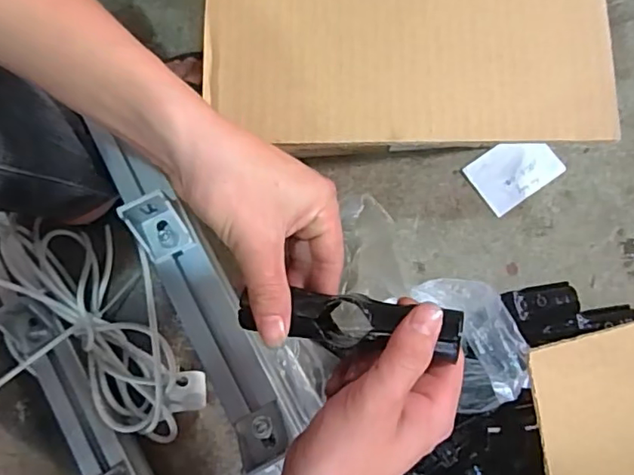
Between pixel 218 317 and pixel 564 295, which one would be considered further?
pixel 564 295

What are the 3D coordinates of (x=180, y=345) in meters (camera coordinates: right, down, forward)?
(-0.138, 0.111, 0.591)

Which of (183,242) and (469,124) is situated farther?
(183,242)

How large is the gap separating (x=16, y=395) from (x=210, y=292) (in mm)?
288

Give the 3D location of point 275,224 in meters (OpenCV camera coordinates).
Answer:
(-0.021, -0.007, 0.305)

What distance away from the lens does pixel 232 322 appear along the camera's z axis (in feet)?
1.464

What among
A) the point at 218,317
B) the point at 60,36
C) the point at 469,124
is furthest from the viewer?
the point at 218,317

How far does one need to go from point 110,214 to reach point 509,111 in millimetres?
448

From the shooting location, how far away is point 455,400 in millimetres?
306

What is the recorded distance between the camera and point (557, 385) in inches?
14.48

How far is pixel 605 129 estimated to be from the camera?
327 millimetres

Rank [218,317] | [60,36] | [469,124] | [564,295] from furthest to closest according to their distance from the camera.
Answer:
[564,295], [218,317], [469,124], [60,36]

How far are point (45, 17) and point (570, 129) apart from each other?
29.9 centimetres

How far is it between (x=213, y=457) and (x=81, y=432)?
0.124 meters

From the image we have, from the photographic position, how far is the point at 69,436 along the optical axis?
1.803ft

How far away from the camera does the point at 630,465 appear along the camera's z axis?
15.22 inches

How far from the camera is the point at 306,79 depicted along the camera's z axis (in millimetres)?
352

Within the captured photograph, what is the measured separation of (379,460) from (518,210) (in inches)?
15.47

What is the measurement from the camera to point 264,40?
14.08 inches

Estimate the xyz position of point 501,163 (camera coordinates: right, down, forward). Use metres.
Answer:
(0.209, -0.084, 0.606)

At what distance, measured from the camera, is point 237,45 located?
0.357 m

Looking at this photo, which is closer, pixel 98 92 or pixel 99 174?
pixel 98 92

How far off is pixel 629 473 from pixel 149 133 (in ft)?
1.312
